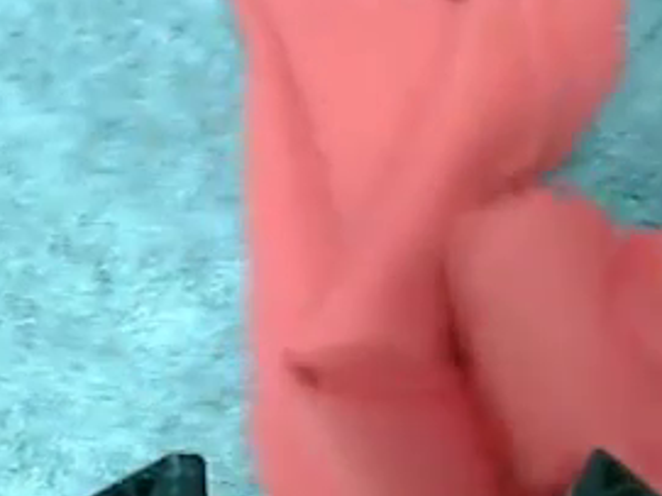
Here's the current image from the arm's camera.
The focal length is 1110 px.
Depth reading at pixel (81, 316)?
22.5 cm.
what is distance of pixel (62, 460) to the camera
23.5 cm.
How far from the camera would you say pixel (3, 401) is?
23.0 cm.
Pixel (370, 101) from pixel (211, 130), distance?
4.6 cm.
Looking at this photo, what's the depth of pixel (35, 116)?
21.1 cm.
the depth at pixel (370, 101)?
17.9 cm.
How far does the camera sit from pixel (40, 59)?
20.8 cm.
